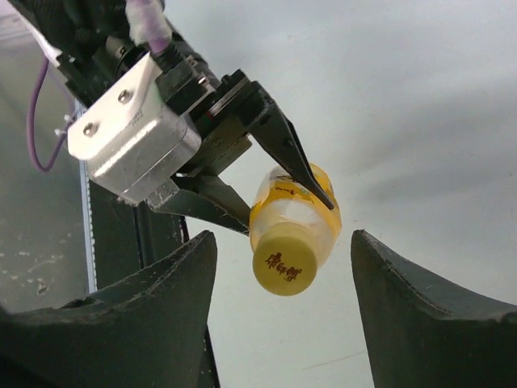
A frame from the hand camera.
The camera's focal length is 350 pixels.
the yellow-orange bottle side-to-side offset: 0.1 cm right
